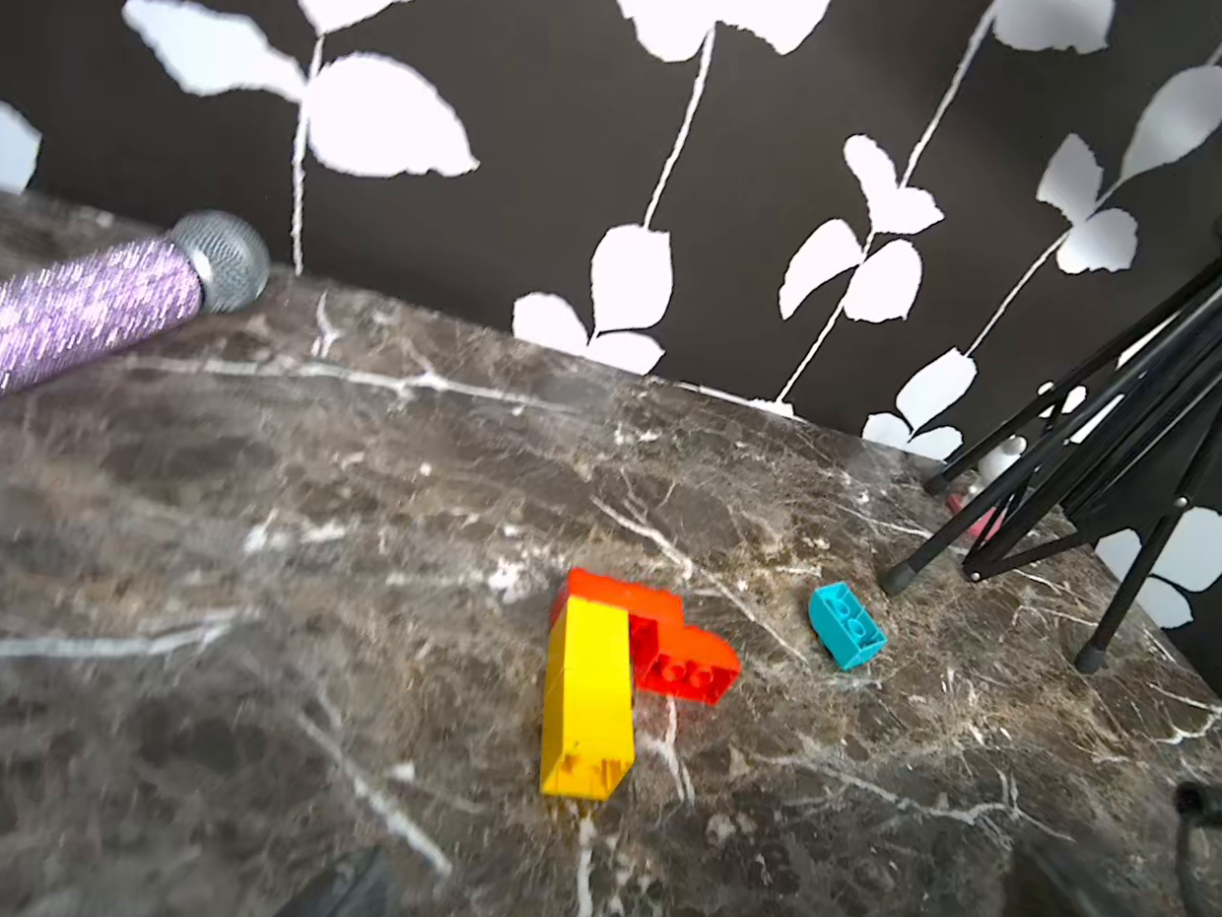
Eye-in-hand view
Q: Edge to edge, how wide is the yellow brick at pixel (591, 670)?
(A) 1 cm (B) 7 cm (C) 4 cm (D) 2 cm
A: C
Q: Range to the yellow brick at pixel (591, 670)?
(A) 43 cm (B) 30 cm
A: B
